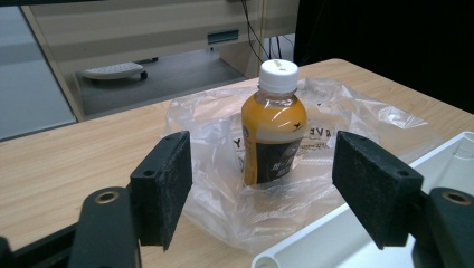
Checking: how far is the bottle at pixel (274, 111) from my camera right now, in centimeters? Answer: 19.3 centimeters
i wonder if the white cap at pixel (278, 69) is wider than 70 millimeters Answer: no
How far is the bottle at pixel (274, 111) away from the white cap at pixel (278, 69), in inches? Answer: 1.3 inches
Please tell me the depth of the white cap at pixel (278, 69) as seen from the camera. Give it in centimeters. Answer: 18.3 centimeters
